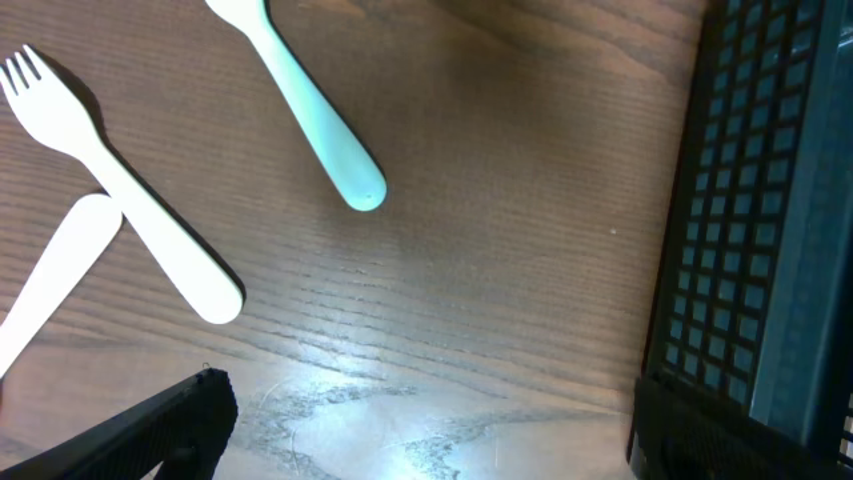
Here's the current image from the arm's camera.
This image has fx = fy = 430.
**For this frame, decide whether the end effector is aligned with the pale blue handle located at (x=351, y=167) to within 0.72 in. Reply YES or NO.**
NO

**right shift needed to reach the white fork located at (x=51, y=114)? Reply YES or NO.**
NO

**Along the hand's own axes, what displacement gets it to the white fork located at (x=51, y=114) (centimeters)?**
left: 17.6 cm, up: 3.7 cm and forward: 13.4 cm

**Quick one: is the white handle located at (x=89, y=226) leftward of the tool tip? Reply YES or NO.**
YES

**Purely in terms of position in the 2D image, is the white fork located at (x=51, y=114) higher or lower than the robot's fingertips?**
higher

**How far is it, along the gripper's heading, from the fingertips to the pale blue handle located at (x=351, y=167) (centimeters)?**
13.8 cm

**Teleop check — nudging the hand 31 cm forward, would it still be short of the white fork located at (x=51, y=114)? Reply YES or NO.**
NO

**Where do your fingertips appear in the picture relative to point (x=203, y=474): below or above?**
above

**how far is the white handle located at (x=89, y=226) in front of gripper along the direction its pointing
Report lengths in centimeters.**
11.8 cm

